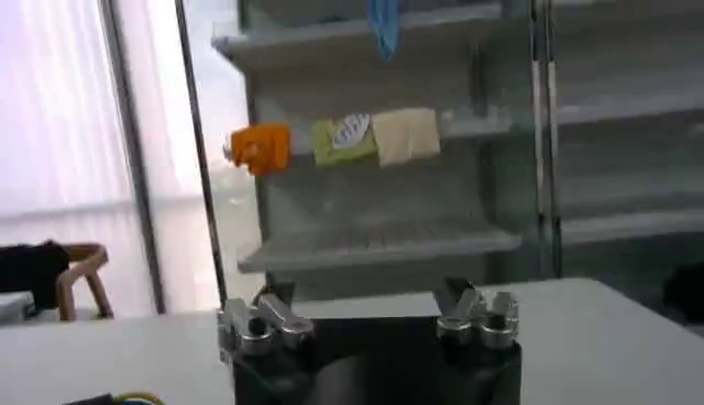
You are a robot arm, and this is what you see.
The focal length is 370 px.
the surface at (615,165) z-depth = 1.4 m.
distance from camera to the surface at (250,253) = 1.3 m.
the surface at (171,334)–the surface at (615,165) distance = 1.6 m.
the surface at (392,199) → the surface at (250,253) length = 0.6 m.
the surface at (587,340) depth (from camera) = 0.4 m.
